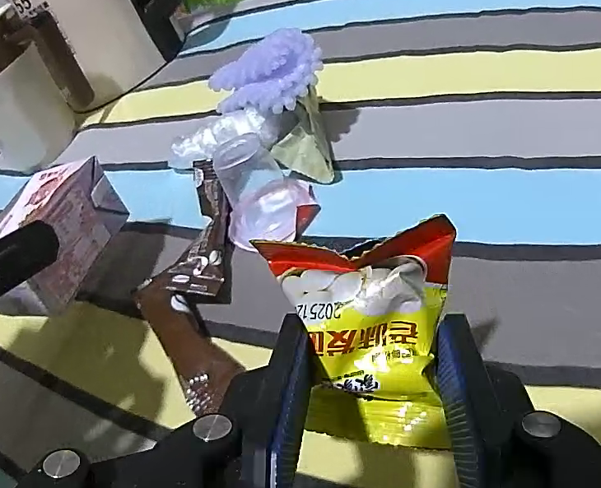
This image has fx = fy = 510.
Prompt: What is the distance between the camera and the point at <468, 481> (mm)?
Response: It's about 75 mm away.

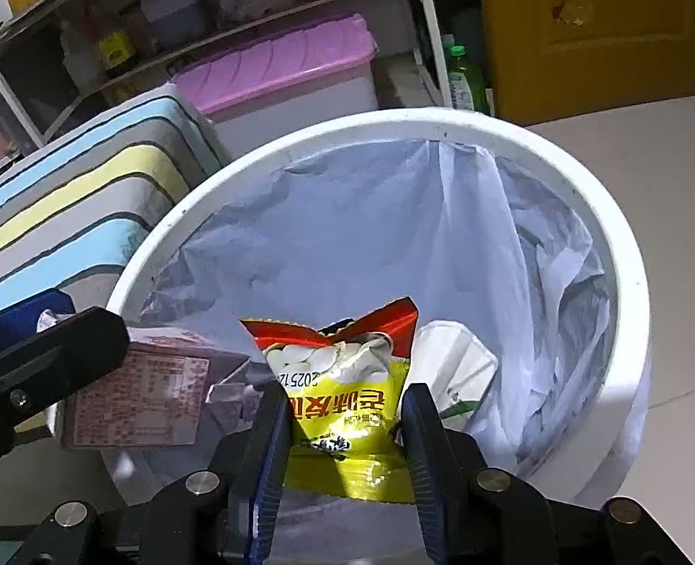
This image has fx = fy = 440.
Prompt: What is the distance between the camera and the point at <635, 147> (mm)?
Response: It's about 912 mm away.

